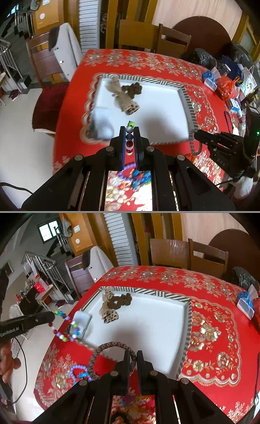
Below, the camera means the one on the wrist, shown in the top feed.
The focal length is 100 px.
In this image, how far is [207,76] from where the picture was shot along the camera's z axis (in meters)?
0.478

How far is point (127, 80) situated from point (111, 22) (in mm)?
786

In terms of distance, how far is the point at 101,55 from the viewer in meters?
0.465

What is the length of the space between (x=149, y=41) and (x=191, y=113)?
2.716ft

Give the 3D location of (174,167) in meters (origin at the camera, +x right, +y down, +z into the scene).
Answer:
(0.035, 0.047, 0.062)

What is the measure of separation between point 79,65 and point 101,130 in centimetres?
35.0

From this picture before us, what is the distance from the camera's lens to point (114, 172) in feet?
0.680

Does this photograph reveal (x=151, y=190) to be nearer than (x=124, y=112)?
Yes

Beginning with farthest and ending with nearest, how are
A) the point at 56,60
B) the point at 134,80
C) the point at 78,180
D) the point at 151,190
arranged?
1. the point at 56,60
2. the point at 134,80
3. the point at 151,190
4. the point at 78,180

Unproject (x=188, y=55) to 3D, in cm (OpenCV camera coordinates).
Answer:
(64.2, -55.4, 83.9)

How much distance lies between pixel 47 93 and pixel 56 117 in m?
0.289

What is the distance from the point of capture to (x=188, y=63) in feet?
1.968

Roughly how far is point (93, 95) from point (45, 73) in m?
0.709

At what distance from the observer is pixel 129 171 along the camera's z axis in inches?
8.43

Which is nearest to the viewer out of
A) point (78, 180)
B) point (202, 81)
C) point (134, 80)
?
point (78, 180)

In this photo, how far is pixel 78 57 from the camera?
657 mm

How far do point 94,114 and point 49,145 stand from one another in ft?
3.460

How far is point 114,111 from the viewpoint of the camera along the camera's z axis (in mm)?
299

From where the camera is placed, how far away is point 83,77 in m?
0.362

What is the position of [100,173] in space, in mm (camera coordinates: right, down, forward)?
(-17, 41, 50)

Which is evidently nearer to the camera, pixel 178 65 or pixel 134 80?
pixel 134 80

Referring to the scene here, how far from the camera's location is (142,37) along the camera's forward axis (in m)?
0.789

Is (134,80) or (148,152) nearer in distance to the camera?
(148,152)
